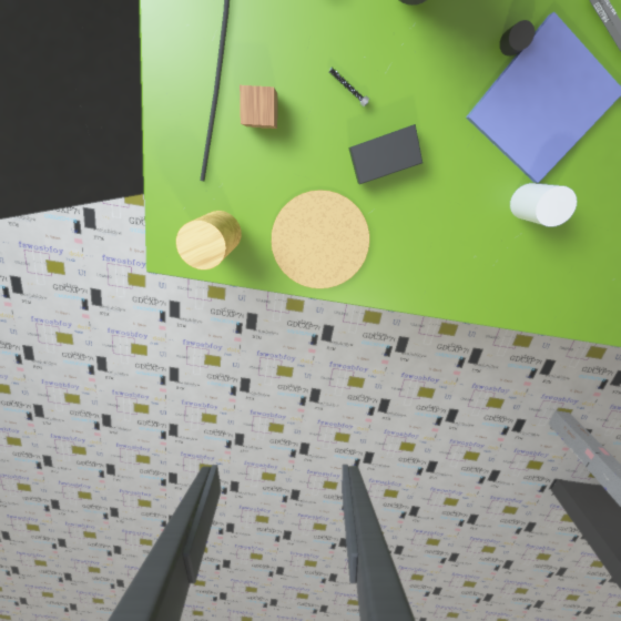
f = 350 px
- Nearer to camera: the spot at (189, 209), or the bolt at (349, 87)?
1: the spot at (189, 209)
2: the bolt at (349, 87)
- 2
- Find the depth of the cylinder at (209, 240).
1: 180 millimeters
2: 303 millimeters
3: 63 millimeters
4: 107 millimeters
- 2
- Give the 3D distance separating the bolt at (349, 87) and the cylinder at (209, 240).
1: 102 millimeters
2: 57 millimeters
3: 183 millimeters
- 3
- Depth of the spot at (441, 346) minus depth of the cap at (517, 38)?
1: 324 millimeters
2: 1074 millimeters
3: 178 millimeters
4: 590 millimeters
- 2
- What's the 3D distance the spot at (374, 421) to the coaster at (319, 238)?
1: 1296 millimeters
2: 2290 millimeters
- 1
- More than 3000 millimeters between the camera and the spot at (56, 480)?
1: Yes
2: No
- 2
